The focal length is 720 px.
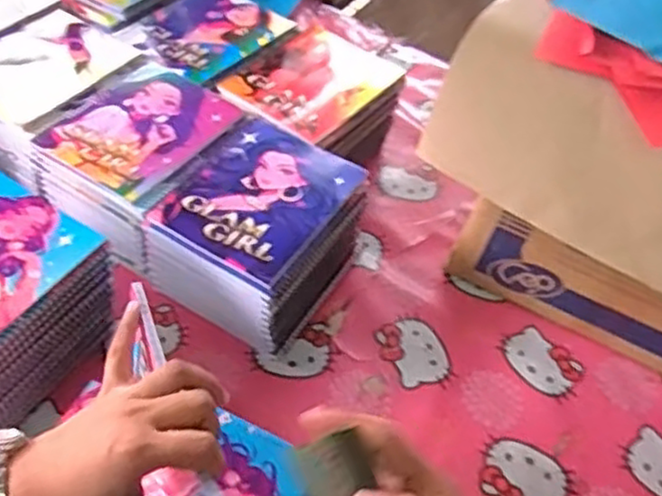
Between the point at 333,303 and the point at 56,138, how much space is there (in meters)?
0.353

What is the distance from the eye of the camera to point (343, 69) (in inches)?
35.26

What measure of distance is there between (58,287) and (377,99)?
0.455 metres

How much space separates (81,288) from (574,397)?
511mm

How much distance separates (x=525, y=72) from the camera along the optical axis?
64.9 centimetres

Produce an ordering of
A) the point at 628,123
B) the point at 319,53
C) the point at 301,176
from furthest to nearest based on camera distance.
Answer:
the point at 319,53 > the point at 301,176 > the point at 628,123

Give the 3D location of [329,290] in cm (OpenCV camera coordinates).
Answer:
(-0.3, 4.8, 81.0)

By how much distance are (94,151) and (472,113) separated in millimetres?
389

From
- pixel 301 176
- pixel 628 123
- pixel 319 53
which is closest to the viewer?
pixel 628 123

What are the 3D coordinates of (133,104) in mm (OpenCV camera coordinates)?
(-229, -167, 813)

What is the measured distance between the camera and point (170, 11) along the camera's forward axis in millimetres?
945

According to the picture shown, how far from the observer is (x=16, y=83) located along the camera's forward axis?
803mm

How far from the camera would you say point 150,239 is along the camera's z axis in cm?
72.0

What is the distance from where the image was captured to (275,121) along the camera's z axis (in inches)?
32.59

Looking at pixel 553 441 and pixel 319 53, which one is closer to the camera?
pixel 553 441

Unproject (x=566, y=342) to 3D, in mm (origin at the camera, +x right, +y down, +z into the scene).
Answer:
(257, 104, 825)

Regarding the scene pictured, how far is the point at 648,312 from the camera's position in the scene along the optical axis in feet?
2.533

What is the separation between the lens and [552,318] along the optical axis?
0.850 meters

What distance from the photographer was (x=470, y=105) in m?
0.674

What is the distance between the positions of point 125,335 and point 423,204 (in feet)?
1.822

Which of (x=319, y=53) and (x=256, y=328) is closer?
(x=256, y=328)

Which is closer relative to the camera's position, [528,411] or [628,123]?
[628,123]

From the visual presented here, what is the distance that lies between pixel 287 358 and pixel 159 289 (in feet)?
0.515
